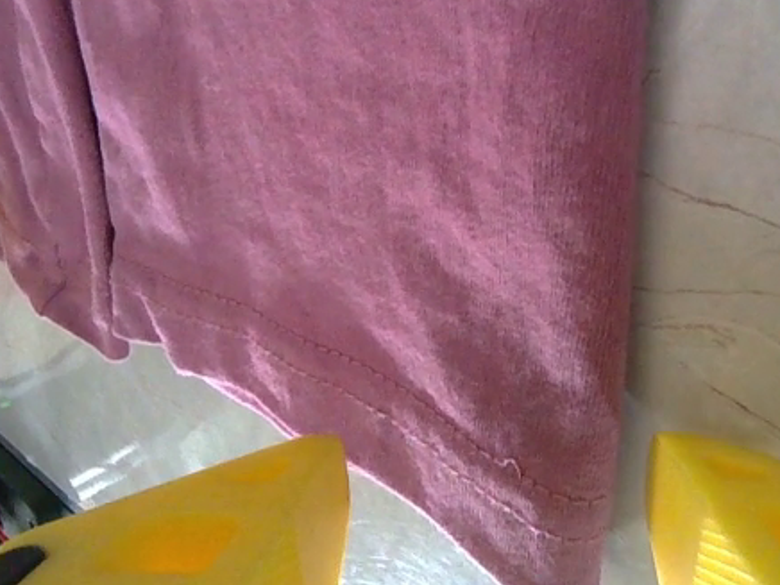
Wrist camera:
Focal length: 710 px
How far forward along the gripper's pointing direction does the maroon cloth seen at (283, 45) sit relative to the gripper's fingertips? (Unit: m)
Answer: About 0.040 metres, forward only.
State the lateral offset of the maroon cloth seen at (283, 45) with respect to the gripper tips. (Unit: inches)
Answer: 1.3 inches to the left, approximately.
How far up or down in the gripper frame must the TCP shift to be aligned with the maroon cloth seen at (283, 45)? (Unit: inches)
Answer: Go 1.8 inches up.
